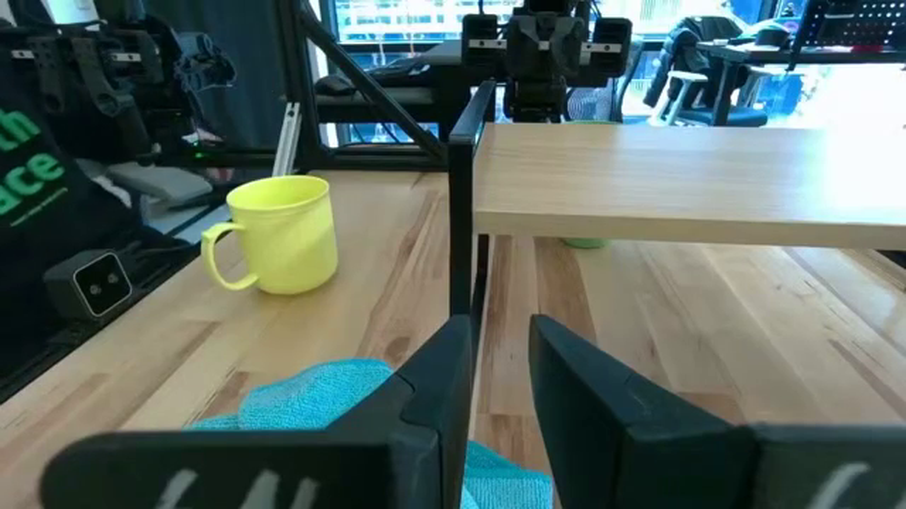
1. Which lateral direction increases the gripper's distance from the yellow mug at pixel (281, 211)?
right
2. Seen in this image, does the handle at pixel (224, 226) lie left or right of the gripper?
left
